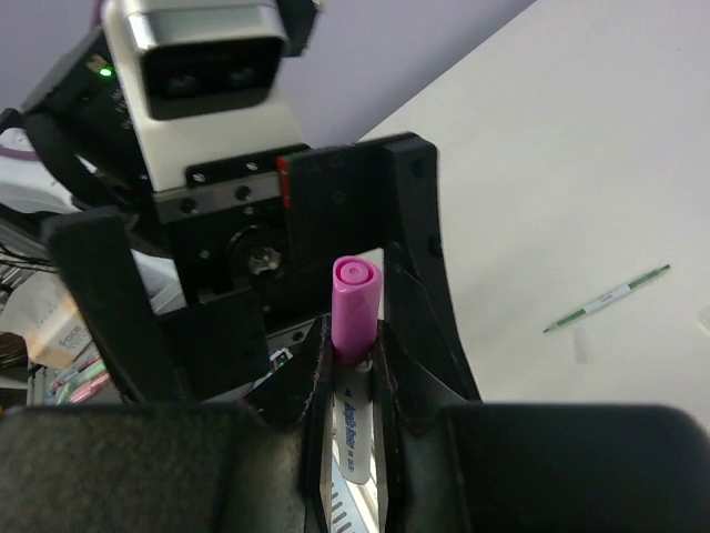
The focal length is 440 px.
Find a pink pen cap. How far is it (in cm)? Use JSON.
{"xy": [356, 277], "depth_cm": 10.2}
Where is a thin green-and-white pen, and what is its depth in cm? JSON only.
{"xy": [625, 289], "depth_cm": 44.1}
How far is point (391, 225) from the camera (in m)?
0.179
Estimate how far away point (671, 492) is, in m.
0.030
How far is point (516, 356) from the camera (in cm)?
45.6
